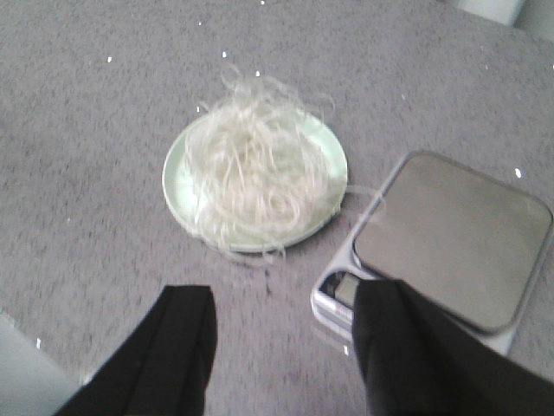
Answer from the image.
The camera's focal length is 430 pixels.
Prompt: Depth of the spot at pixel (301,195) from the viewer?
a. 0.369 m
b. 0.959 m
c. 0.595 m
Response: a.

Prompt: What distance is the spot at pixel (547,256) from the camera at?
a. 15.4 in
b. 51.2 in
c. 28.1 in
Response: a.

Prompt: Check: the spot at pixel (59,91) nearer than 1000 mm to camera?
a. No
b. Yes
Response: b.

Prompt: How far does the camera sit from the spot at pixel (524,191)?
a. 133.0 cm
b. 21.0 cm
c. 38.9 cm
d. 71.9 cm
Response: c.

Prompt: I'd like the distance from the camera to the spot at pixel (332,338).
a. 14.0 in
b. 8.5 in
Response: a.

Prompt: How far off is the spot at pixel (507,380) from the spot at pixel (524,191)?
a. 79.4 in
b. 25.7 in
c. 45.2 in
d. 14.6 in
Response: d.

